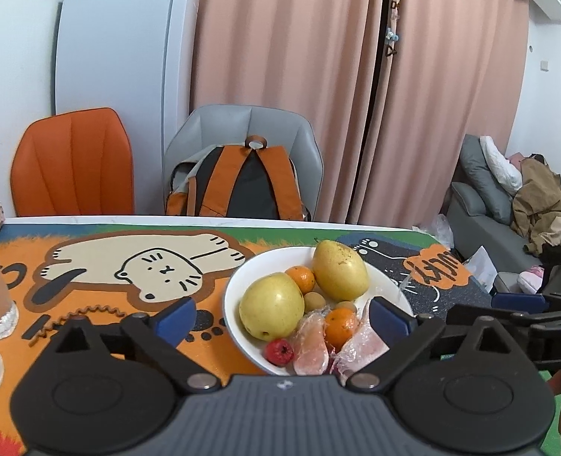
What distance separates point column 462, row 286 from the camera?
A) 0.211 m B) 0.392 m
B
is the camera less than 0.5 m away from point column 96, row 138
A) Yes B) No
B
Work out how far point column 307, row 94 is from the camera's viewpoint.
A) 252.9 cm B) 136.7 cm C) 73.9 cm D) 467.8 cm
B
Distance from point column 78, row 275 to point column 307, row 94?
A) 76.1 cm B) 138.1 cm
B
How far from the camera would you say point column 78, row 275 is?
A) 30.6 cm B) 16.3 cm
A
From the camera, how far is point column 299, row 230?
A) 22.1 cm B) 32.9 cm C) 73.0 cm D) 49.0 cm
D
